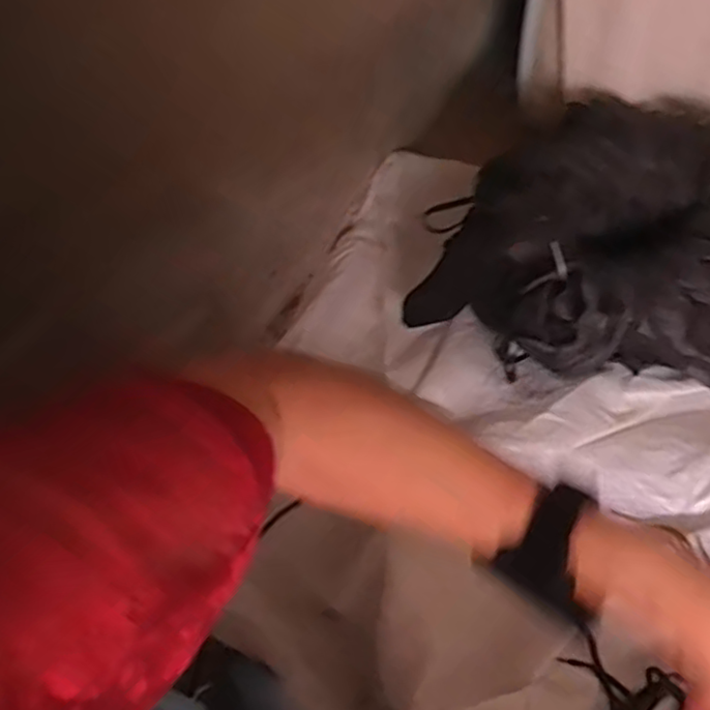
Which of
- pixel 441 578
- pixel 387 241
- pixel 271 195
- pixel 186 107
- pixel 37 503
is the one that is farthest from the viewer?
pixel 387 241

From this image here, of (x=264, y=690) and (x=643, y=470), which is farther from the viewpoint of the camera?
(x=643, y=470)

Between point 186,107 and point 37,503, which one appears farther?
point 186,107

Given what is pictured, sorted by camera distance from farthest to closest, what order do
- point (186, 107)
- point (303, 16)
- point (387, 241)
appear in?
1. point (387, 241)
2. point (303, 16)
3. point (186, 107)

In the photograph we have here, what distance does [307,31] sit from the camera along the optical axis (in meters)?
0.641

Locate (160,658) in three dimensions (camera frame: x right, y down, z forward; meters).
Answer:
(-0.066, 0.104, 0.242)

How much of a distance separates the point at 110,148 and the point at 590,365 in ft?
2.198

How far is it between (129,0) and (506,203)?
0.569 meters

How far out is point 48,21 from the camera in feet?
0.937

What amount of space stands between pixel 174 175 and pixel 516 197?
448 mm

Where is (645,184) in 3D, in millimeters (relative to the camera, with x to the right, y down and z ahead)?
(409, -239, 954)

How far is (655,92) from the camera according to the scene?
103.8 cm

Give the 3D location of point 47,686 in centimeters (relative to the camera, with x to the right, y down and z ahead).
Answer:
(-8.6, 9.4, 20.1)

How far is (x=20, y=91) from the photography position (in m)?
0.310

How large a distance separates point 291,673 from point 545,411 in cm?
44.8

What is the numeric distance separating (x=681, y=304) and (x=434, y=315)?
322 millimetres

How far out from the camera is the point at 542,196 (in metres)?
0.840

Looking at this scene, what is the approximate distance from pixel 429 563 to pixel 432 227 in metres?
0.399

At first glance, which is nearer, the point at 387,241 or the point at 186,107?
the point at 186,107

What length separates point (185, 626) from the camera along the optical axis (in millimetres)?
252

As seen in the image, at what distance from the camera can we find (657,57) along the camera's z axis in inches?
38.92

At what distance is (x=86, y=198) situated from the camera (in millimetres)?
468

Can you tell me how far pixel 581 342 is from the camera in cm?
83.9
